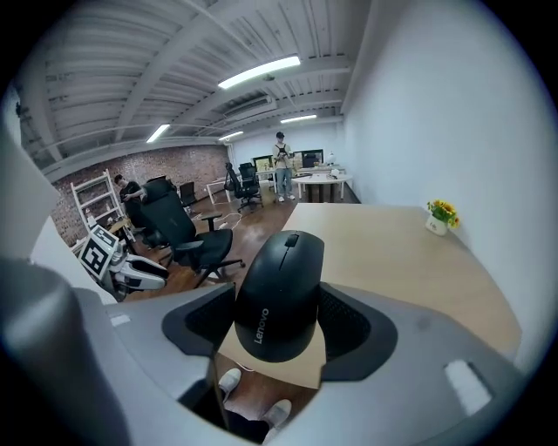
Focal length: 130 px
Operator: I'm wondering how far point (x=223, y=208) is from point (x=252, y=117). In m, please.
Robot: 3.18
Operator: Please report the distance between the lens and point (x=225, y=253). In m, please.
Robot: 1.12
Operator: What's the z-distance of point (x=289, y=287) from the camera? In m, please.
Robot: 0.09
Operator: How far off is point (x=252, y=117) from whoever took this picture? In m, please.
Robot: 3.67
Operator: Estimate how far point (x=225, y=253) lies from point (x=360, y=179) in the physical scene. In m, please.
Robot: 2.91
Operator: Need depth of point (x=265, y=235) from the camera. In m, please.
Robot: 2.09
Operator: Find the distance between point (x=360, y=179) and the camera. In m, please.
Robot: 2.51
